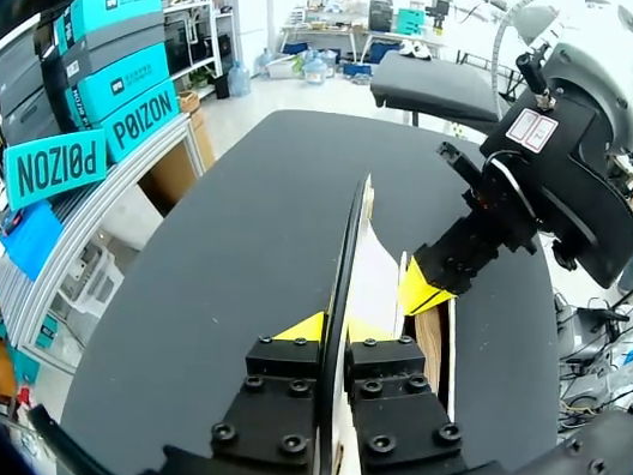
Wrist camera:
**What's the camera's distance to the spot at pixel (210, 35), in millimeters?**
2777

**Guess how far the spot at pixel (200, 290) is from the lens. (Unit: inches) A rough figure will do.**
13

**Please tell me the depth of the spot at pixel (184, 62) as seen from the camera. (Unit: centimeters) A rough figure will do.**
264

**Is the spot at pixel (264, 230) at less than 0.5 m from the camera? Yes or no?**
Yes.

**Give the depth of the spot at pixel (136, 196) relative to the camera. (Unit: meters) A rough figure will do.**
0.93

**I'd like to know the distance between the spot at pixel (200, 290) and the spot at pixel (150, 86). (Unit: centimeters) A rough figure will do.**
79

